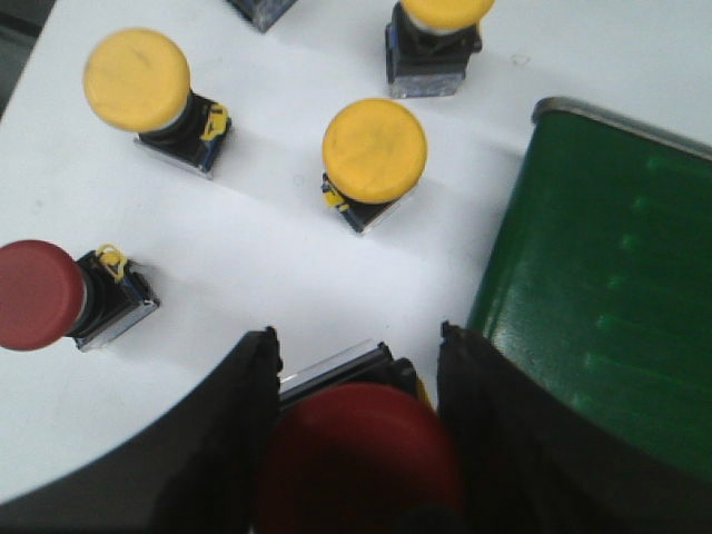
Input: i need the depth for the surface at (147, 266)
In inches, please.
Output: Approximately 10.4 in.
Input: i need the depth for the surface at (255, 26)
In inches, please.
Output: Approximately 11.0 in.
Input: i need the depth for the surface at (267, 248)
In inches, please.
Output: Approximately 10.5 in.
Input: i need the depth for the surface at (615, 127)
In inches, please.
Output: Approximately 8.0 in.
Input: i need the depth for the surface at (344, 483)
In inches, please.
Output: Approximately 3.9 in.
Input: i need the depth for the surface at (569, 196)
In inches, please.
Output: Approximately 7.9 in.
